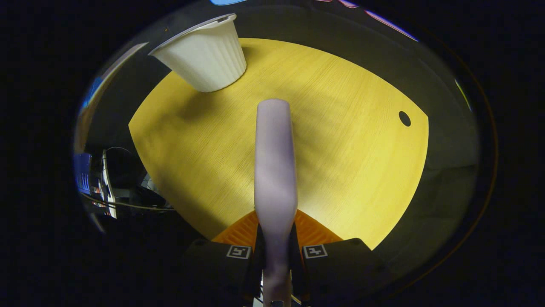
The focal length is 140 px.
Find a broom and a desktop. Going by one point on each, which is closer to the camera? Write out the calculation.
Broom: pixel (274, 170), depth: about 9.8 cm
Desktop: pixel (349, 162), depth: about 19.5 cm
Comparison: 9.8 < 19.5
Closer: broom
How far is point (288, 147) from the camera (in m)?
0.105
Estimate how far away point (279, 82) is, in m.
0.217
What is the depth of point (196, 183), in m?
0.217
